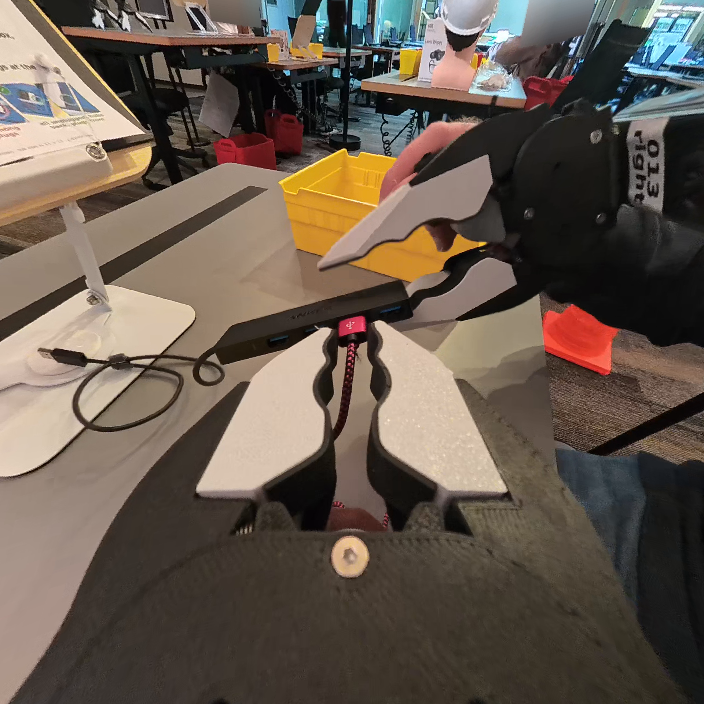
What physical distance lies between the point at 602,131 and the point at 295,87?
458.4 centimetres

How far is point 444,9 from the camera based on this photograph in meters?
1.170

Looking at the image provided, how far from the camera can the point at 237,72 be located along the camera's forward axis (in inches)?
98.50

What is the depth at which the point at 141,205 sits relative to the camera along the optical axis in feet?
1.890

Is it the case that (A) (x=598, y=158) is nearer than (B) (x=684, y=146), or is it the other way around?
(B) (x=684, y=146)

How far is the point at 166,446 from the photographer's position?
25.8cm

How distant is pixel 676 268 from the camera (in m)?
0.237

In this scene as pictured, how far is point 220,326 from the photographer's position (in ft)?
1.189

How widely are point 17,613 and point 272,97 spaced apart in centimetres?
388.6

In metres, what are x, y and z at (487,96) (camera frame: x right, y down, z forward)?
(0.592, -1.114, 1.286)

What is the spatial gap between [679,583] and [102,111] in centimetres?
58.7

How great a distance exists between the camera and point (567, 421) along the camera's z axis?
1104 millimetres

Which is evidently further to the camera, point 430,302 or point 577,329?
point 577,329

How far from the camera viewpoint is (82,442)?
0.257 m

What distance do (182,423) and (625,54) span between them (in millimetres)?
2696

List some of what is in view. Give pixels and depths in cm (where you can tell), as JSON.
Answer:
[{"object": "black USB hub", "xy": [316, 320], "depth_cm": 15.0}, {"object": "yellow bin", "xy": [343, 198]}, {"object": "pink USB plug", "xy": [351, 326], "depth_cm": 14.0}]

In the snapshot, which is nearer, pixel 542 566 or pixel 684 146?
pixel 542 566

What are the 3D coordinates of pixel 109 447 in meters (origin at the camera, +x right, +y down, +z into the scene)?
(-0.210, 0.083, 0.255)
